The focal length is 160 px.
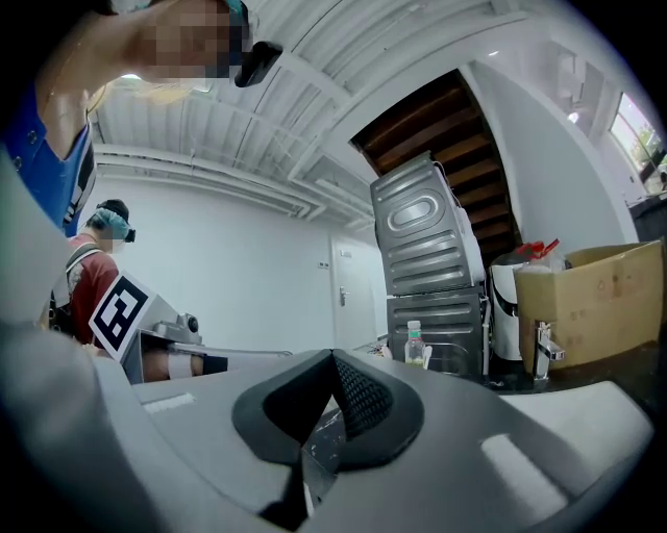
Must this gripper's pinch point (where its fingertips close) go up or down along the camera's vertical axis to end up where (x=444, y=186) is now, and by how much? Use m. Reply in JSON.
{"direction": "up", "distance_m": 0.518}

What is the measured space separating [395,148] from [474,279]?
156.8 centimetres

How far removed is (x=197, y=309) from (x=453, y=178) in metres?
3.053

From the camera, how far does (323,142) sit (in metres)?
1.302

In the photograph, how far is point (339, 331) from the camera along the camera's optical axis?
2426 millimetres

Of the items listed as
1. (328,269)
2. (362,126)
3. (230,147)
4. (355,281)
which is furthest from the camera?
(355,281)

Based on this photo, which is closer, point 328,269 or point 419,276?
point 419,276

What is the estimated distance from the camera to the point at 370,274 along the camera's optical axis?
321.3 cm

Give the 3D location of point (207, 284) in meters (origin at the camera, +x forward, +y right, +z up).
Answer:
(1.438, -1.359, -0.155)

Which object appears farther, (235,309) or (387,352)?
(235,309)

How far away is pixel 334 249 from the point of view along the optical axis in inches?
107.40

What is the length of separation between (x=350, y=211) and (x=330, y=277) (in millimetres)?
1180

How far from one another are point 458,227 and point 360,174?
1504 mm

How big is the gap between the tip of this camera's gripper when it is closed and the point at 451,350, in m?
0.835

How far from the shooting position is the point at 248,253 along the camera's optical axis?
181.1 centimetres

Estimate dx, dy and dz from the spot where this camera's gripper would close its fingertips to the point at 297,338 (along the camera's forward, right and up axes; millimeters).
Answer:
(1880, -477, -866)

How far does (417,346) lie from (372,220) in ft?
8.631

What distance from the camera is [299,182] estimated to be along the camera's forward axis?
1730mm

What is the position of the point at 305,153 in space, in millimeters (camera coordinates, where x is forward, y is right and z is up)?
(1341, -275, 1160)

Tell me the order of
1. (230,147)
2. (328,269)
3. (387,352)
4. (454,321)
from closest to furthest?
(387,352) < (454,321) < (230,147) < (328,269)

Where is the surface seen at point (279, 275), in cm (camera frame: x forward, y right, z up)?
(202.8, -71.5, -6.7)

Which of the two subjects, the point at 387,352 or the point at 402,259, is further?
the point at 402,259

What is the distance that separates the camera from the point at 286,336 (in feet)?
6.232

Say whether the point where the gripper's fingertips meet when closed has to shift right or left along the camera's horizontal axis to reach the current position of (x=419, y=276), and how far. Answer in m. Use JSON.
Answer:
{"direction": "right", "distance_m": 0.467}

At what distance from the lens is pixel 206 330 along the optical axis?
4.368 ft

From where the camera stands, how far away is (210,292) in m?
1.440

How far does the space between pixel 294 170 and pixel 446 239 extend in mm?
1613
